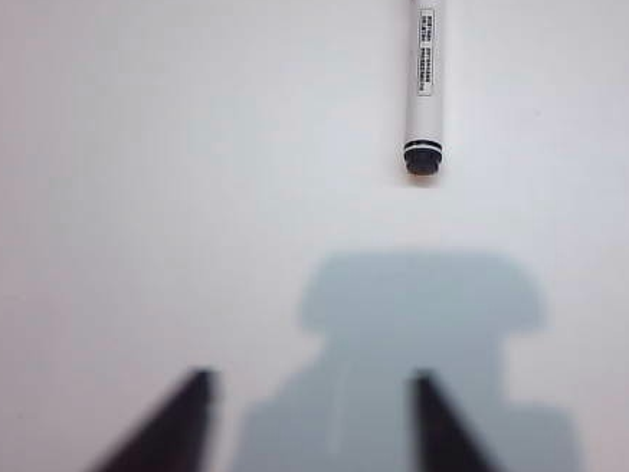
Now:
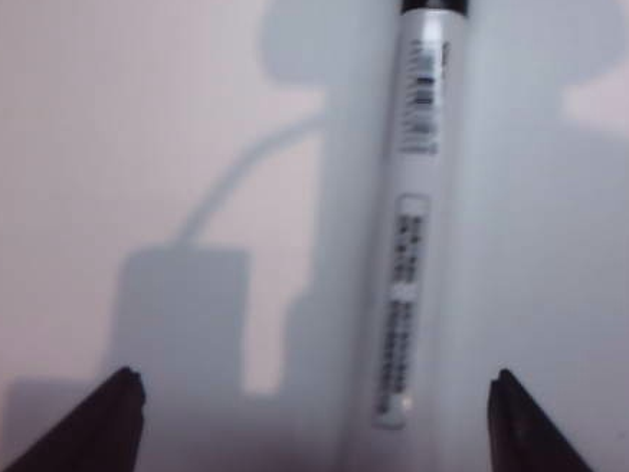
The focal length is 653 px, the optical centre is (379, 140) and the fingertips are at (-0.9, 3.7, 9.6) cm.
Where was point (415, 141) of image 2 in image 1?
out of view
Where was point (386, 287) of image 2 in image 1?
[418, 44]
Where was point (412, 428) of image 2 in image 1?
[434, 96]
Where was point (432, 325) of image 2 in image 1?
[440, 59]
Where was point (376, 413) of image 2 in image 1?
[419, 90]
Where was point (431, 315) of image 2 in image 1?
[439, 54]
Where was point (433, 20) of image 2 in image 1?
out of view
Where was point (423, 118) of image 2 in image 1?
out of view
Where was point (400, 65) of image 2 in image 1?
out of view
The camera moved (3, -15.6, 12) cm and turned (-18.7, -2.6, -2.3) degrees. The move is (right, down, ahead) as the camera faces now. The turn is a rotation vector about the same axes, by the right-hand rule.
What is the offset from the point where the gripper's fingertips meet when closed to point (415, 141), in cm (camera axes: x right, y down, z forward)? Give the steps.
Same point in image 1: out of view, so can't triangulate
Estimated depth ~ 13.4 cm
Right of the camera = (x - centre x) * depth / focal length = (415 - 379) * 13.4 / 653 = 0.7 cm
Down from the camera = (y - centre y) * depth / focal length = (141 - 140) * 13.4 / 653 = 0.0 cm
Offset = (right, down, depth) - fingertips = (0.7, 0.0, 13.4) - (-0.9, 3.7, 9.6) = (1.6, -3.7, 3.8) cm
Is that point where the fingertips would close? no
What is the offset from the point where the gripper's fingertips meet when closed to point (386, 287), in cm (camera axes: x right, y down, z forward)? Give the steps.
Same point in image 1: (418, 44)
Lens distortion: small
Corrected for the turn = (418, 44) rotated by (18.7, 2.6, 2.3) degrees = (463, -192)
Disparity in y = -192 - 287 = -479 px
Pixels from centre = -192 - 140 = -332 px
Depth = (focal length * move down - pixels from centre * move ahead) / disparity = (653 * (-15.6) - (-332) * 12) / (-479) = (-10186.8 - (-3984)) / (-479) = -6202.8 / (-479) = 12.9 cm
Right of the camera = (x - centre x) * depth / focal length = (386 - 379) * 12.9 / 653 = 0.1 cm
Down from the camera = (y - centre y) * depth / focal length = (287 - 140) * 12.9 / 653 = 2.9 cm
Offset = (right, down, depth) - fingertips = (0.1, 2.9, 12.9) - (-0.9, 3.7, 9.6) = (1.0, -0.8, 3.3) cm
Is that point where the fingertips would close? no
